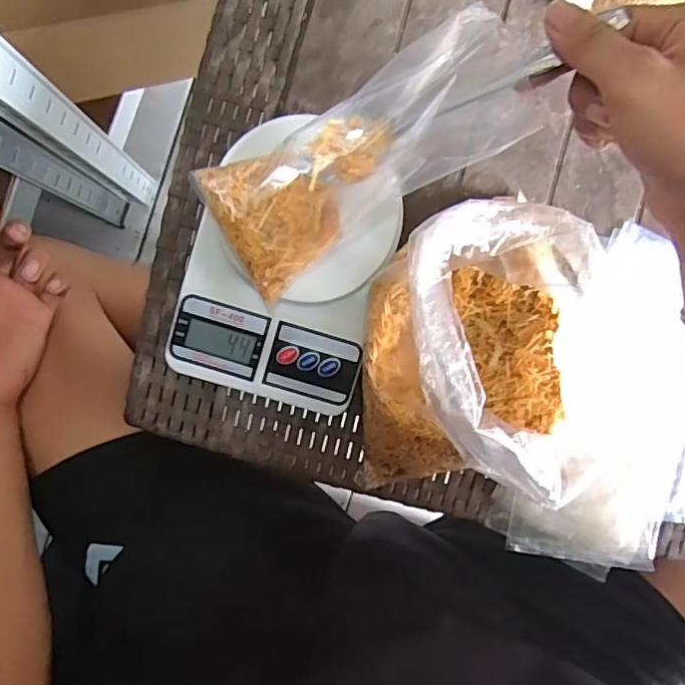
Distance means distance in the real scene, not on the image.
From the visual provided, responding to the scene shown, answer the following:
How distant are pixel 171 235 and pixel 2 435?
7.20 inches

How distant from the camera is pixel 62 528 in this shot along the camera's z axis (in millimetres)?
426

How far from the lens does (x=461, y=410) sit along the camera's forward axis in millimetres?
284

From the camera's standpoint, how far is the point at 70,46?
0.495 m

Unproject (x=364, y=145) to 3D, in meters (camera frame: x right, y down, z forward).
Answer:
(0.012, -0.108, 0.314)

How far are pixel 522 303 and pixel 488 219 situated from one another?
0.106m

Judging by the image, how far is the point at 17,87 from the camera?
0.427 m

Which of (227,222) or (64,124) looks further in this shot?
(64,124)

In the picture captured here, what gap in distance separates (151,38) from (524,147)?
0.369 meters

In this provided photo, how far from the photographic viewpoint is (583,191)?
0.407 metres

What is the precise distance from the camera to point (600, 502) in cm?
41.1

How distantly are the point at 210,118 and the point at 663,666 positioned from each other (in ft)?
1.715

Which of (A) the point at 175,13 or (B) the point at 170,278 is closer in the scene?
(B) the point at 170,278

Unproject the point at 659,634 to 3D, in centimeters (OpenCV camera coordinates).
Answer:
(24.2, 22.3, 43.8)

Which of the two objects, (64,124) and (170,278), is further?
(64,124)

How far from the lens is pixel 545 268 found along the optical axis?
36.4 centimetres

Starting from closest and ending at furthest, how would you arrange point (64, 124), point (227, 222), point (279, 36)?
point (227, 222), point (279, 36), point (64, 124)

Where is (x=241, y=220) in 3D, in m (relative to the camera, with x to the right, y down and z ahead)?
(-0.058, -0.071, 0.332)

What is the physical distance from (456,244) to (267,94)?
192 mm

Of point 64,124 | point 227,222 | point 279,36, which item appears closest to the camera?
point 227,222

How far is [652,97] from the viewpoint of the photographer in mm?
235

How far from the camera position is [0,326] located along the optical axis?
0.417 metres

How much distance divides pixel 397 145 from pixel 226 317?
15.4 centimetres
